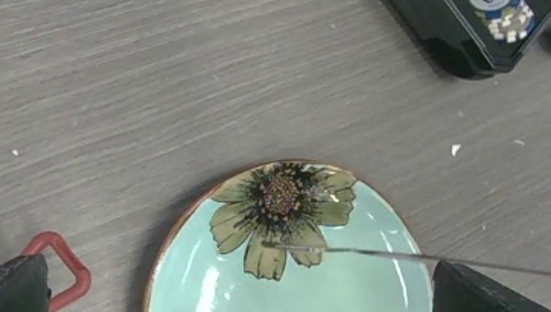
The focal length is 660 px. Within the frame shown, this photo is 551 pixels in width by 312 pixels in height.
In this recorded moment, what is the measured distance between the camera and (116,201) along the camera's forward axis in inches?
14.92

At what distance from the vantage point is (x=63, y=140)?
0.369 meters

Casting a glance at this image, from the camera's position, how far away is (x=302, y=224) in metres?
0.421

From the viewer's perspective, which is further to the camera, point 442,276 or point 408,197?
point 408,197

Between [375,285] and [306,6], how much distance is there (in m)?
0.192

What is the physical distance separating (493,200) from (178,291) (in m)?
0.261

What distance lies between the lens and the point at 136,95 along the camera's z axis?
0.391 m

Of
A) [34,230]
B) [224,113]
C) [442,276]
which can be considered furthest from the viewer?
[224,113]

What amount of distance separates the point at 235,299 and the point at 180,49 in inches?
6.16

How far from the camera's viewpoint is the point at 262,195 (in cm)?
40.4

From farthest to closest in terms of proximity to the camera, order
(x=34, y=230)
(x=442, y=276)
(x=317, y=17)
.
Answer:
(x=317, y=17), (x=34, y=230), (x=442, y=276)

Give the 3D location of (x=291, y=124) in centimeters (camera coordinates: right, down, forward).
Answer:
(1.0, -2.1, 43.5)

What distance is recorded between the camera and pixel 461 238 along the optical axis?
488 mm

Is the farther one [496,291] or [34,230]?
[34,230]

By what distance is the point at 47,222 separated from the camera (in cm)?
36.0

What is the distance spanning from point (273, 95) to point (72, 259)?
0.579 feet

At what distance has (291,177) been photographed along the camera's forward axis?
1.344 feet

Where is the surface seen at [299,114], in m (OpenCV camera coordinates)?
(0.015, -0.027, 0.439)

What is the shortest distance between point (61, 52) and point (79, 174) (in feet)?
0.231

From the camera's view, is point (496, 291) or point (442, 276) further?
point (442, 276)

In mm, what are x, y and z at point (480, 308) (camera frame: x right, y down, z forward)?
(37, 28, 120)

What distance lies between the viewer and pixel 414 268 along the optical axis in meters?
0.442

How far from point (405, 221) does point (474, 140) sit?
89 millimetres
